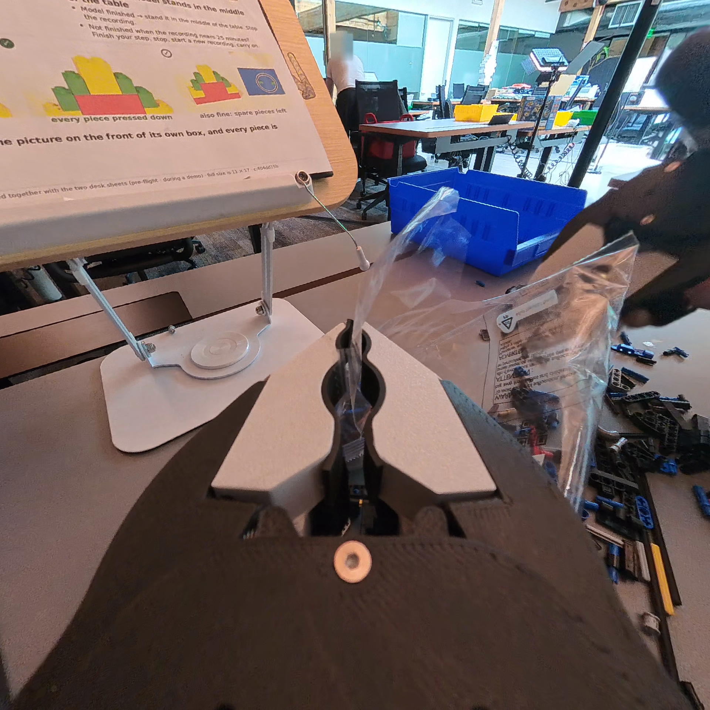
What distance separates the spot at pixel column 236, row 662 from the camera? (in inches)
Roughly 1.6 in from the viewpoint.
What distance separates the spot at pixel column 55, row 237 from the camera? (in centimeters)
Its depth is about 17.4 cm.
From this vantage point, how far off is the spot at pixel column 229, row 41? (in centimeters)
Maybe 23.7 cm.
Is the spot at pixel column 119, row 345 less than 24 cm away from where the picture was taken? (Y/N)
N
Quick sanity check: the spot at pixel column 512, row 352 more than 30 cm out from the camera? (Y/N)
N
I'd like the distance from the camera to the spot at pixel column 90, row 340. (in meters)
I'd estimate 0.364 m.
